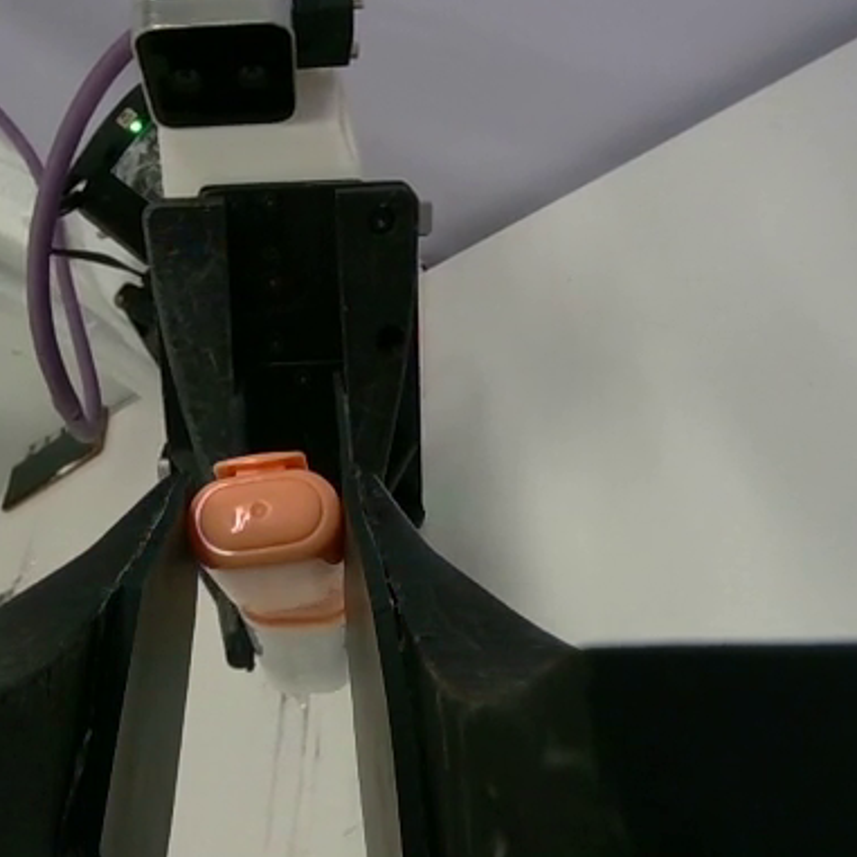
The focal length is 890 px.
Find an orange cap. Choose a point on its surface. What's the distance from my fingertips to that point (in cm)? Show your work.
Where the fingertips would meet: at (272, 488), depth ≈ 14.9 cm
Orange cap: at (266, 513), depth ≈ 12.8 cm
Forward = object depth - fingertip depth = 12.8 - 14.9 = -2.1 cm
Right of the fingertips ≈ 0.0 cm
Down from the fingertips ≈ 0.1 cm
Distance = √(forward² + right² + down²) = √((-2.1)² + 0.0² + 0.1²) = 2.1 cm
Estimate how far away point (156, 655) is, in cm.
9.7
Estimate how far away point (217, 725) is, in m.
0.594
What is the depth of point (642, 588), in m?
0.461
